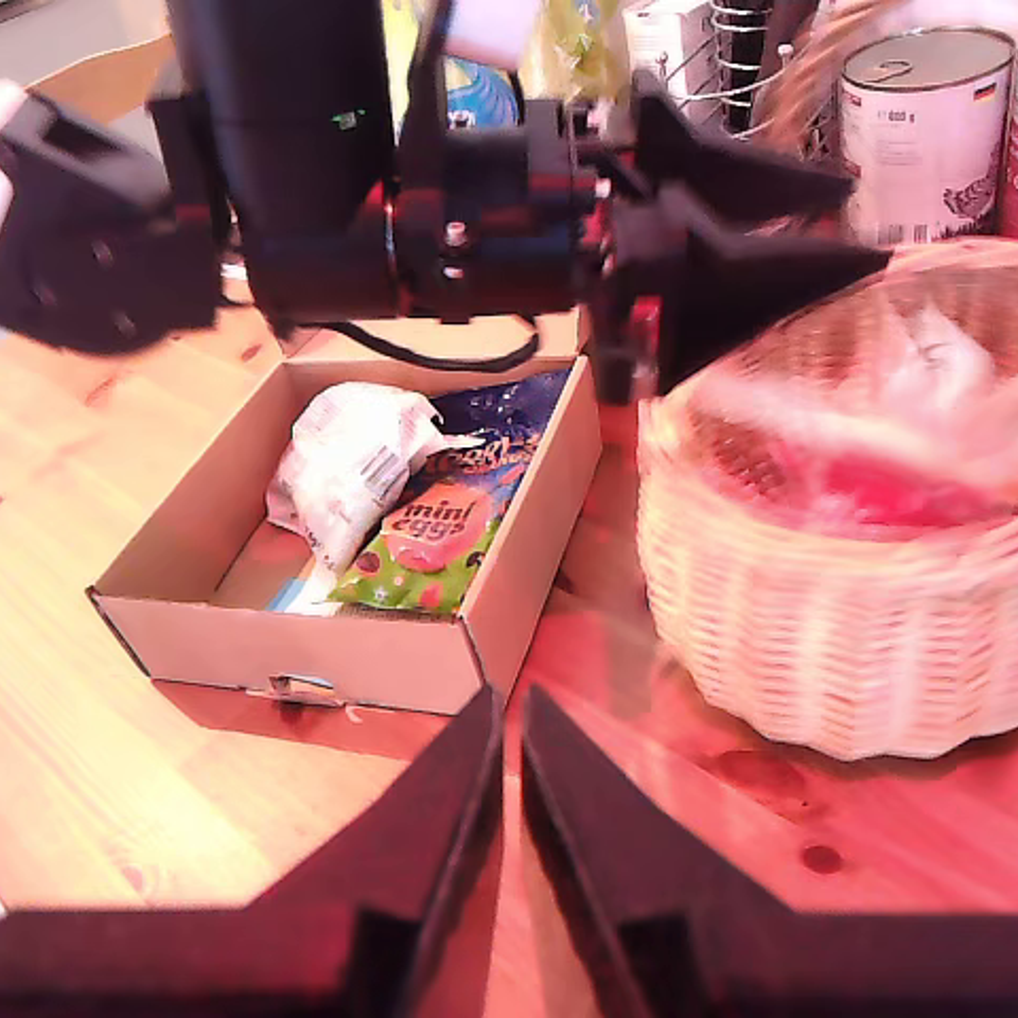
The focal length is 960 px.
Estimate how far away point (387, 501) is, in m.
0.50
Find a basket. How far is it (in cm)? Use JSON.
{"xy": [851, 647], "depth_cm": 32.0}
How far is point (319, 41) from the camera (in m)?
0.25
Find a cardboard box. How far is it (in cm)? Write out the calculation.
Pixel: (200, 556)
Opposite edges: (161, 503), (567, 538)
Size in the image = √((567 - 161)² + (538 - 503)²) = 408 px
Real size ≈ 21.0 cm
Distance from the camera = focal length × real size / size in the image = 960 × 21.0 / 408 = 49.4 cm
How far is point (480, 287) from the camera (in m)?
0.30
